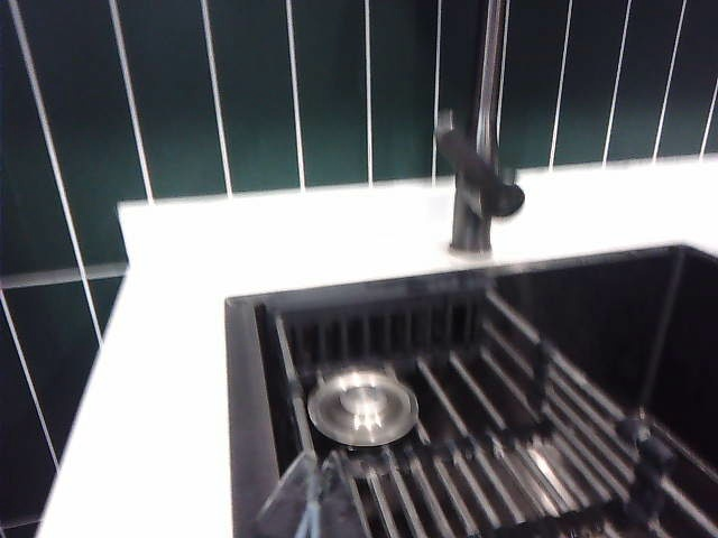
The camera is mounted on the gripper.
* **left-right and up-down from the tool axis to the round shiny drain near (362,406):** 0.3 centimetres to the right, then 20.3 centimetres down
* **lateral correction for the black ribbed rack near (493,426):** right
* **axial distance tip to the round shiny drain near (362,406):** 22.8 centimetres
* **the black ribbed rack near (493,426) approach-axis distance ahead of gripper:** 24.0 centimetres
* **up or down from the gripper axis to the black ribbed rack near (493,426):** down
